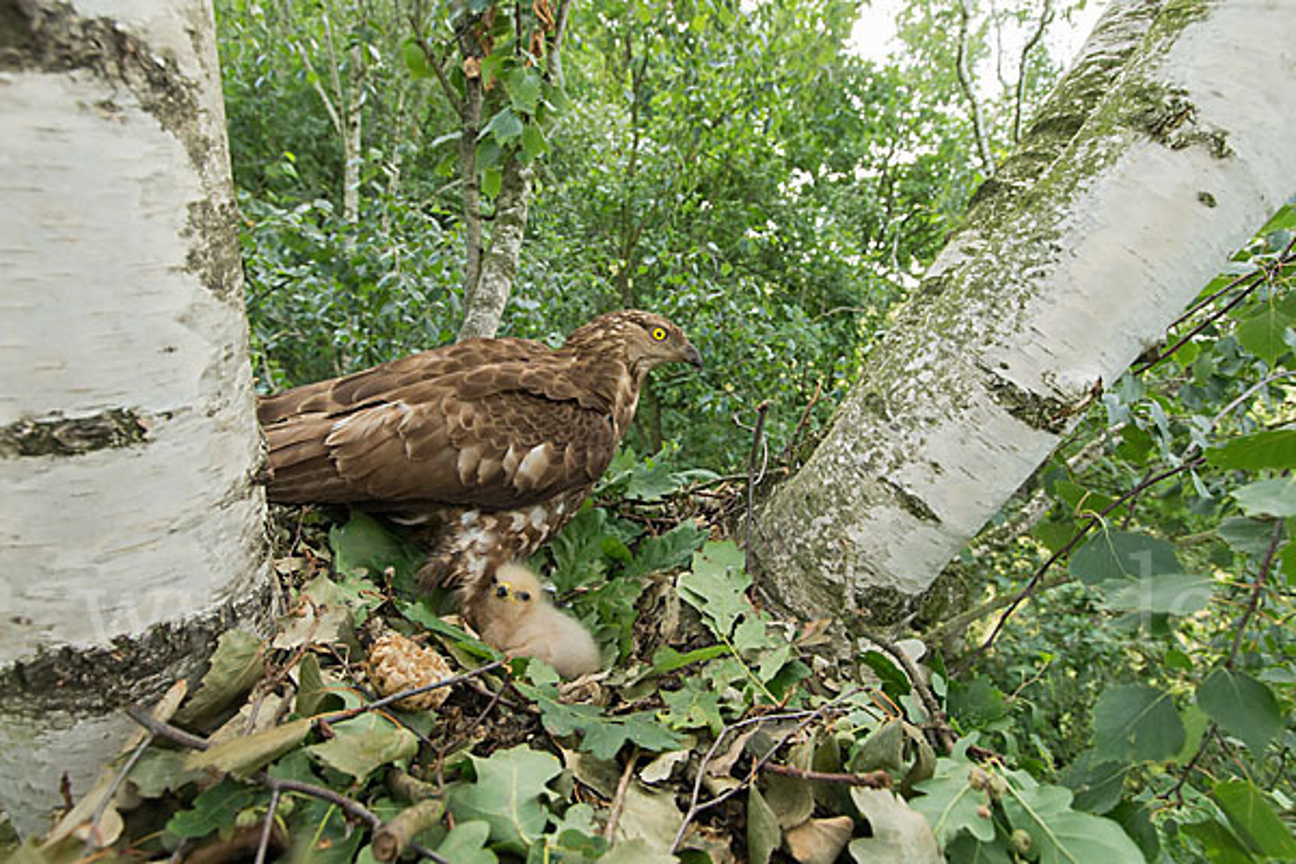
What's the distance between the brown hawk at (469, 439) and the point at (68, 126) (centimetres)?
Around 49.2 cm.
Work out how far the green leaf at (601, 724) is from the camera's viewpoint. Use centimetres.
Maybe 52.3 cm.
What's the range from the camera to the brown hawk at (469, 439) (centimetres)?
Somewhere near 81.2 cm.
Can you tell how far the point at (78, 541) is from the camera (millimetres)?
I'd say 384 mm.
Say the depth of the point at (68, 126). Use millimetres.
About 346 mm.
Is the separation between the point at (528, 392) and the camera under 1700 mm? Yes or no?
yes
